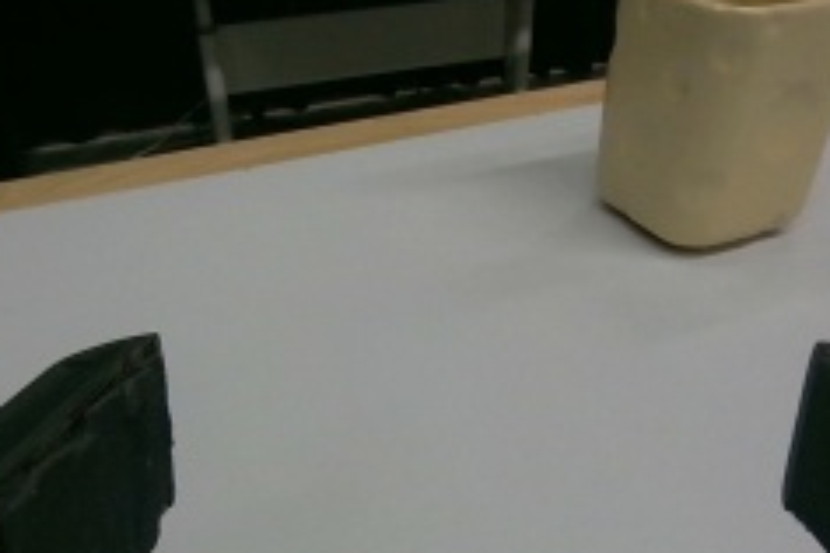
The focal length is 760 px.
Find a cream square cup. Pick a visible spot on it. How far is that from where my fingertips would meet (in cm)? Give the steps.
Where the fingertips would meet: pixel (474, 404), depth: about 11.4 cm
Cream square cup: pixel (730, 96), depth: about 31.3 cm
Ahead = object depth - fingertip depth = 31.3 - 11.4 = 19.9 cm
Right of the fingertips: about 12.3 cm
Down from the fingertips: about -11.4 cm
Distance = sqrt(ahead^2 + right^2 + down^2) = sqrt(19.9^2 + 12.3^2 + (-11.4)^2) = 26.0 cm
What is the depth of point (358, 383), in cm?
29.0
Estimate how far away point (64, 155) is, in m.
2.03
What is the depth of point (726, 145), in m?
0.33
